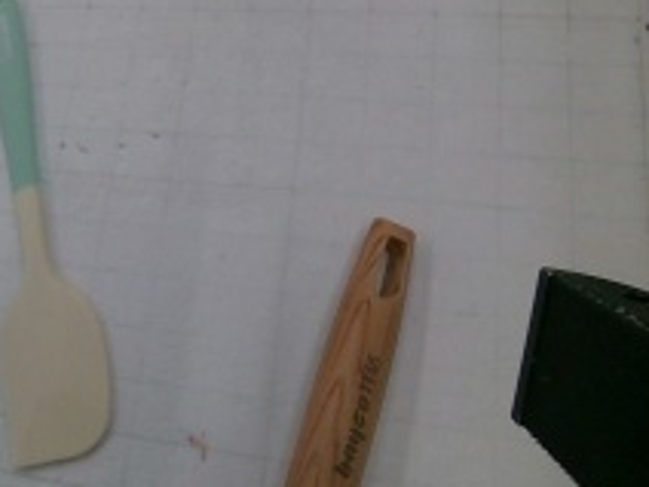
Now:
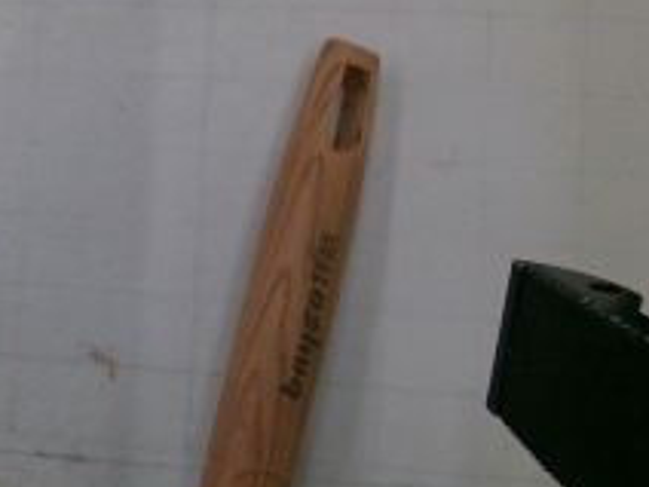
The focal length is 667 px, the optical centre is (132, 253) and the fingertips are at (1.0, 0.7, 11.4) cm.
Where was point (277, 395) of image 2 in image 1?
[331, 473]
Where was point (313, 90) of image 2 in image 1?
[365, 252]
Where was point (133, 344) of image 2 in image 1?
[220, 433]
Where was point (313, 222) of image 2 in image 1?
[362, 346]
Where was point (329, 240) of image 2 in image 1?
[373, 361]
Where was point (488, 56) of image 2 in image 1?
[498, 238]
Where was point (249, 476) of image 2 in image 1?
out of view
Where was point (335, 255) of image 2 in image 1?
[378, 373]
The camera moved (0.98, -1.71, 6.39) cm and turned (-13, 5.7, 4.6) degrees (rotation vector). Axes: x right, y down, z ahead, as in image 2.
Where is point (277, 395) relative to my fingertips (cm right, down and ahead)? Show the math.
Same point in image 1: (331, 473)
Lens distortion: small
Corrected for the turn = (331, 473) rotated by (13, -5.7, -4.6) degrees = (263, 298)
Disparity in y = 298 - 395 = -97 px
Pixels from centre = 298 - 253 = 45 px
Depth = (focal length * move down - pixels from centre * move ahead) / disparity = (667 * (-1.71) - 45 * 6.39) / (-97) = (-1140.57 - 287.55) / (-97) = -1428.12 / (-97) = 14.7 cm
Right of the camera = (x - centre x) * depth / focal length = (277 - 132) * 14.7 / 667 = 3.2 cm
Down from the camera = (y - centre y) * depth / focal length = (395 - 253) * 14.7 / 667 = 3.1 cm
Offset = (right, down, depth) - fingertips = (3.2, 3.1, 14.7) - (1.0, 0.7, 11.4) = (2.2, 2.4, 3.3) cm
Would the fingertips close on that exact spot? no
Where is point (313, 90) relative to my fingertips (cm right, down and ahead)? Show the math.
Same point in image 1: (365, 252)
Lens distortion: small
Corrected for the turn = (365, 252) rotated by (13, -5.7, -4.6) degrees = (291, 84)
Disparity in x = 291 - 313 = -22 px
Pixels from centre = 291 - 132 = 159 px
Depth = (focal length * move right - pixels from centre * move ahead) / disparity = (667 * 0.98 - 159 * 6.39) / (-22) = (653.66 - 1016.01) / (-22) = -362.35 / (-22) = 16.5 cm
Right of the camera = (x - centre x) * depth / focal length = (313 - 132) * 16.5 / 667 = 4.5 cm
Down from the camera = (y - centre y) * depth / focal length = (90 - 253) * 16.5 / 667 = -4.0 cm
Offset = (right, down, depth) - fingertips = (4.5, -4.0, 16.5) - (1.0, 0.7, 11.4) = (3.5, -4.7, 5.1) cm
Would the fingertips close on that exact spot? no
